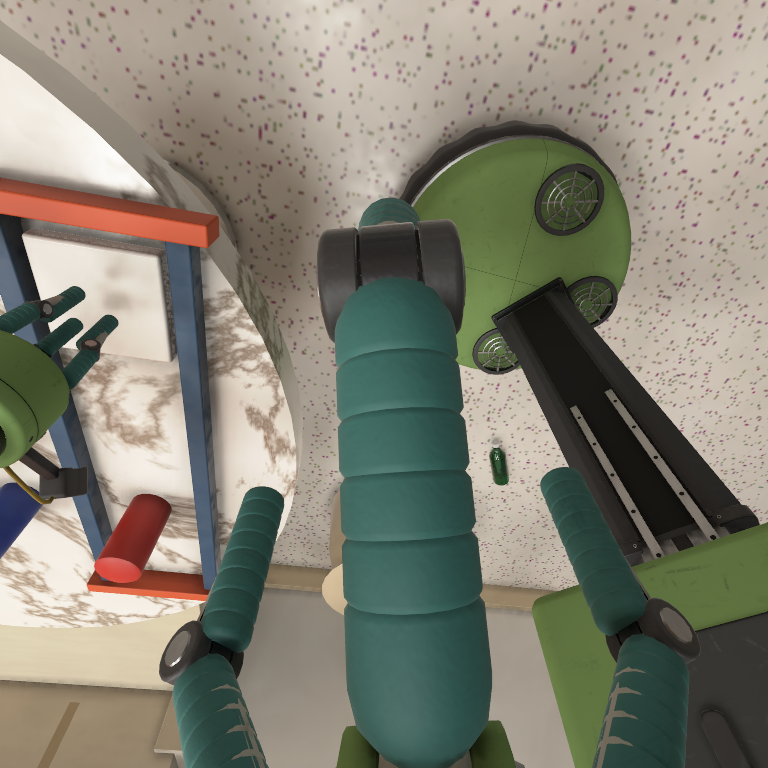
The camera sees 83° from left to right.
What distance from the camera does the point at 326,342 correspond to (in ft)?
4.419

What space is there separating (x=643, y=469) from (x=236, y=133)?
1.079 m

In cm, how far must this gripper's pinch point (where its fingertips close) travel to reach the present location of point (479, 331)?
96.1

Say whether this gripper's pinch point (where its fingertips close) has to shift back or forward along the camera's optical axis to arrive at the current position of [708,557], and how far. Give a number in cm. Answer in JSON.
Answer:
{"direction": "forward", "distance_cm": 17.1}

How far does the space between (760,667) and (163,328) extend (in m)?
0.529

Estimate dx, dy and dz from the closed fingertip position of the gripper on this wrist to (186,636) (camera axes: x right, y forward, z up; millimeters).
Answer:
(-56, -23, -52)

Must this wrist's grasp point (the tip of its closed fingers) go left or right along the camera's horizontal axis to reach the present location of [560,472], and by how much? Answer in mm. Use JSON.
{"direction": "right", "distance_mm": 50}

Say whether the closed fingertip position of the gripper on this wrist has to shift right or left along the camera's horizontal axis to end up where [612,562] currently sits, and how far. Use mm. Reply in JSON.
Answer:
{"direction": "right", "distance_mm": 53}

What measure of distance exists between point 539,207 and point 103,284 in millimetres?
795

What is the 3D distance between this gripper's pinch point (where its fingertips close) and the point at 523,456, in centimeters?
161.1

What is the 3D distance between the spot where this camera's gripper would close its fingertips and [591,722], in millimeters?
283

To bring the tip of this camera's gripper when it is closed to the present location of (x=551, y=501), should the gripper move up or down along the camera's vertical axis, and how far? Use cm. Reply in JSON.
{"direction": "down", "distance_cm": 2.5}

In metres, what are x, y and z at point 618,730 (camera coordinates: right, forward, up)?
(0.044, 0.082, -0.065)

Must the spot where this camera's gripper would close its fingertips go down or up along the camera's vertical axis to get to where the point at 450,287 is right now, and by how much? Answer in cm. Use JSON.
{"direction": "up", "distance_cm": 2.2}

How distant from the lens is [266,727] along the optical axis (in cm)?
155.8

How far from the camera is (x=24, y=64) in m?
0.342

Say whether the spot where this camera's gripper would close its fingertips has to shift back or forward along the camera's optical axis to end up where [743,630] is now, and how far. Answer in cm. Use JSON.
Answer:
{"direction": "forward", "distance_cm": 13.4}

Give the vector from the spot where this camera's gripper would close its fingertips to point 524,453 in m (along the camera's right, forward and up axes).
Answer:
(0.519, 1.494, -0.248)

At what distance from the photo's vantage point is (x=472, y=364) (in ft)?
3.660

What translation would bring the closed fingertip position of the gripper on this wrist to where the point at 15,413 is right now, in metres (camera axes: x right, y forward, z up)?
(-0.234, 0.137, -0.007)
